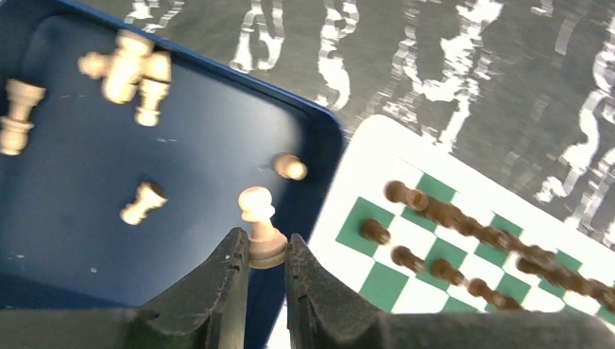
Prompt: In terms of distance from the camera, by what margin does pixel (474, 253) exceed pixel (167, 185), in metres?
Response: roughly 0.077 m

Prompt: I want to know how far pixel (369, 41) is from the camera. I need it in metres.
Response: roughly 0.284 m

Prompt: Measure the straight-line distance from pixel (474, 253) to pixel (348, 26). I need it in metres.
Response: roughly 0.200 m

Prompt: How far are pixel (22, 131) and pixel (539, 210) from each other, in metres?
Response: roughly 0.376 m

Prompt: If you measured straight from pixel (585, 240) to pixel (167, 185) with a ruler, what would you get, in metres?
Response: roughly 0.347 m

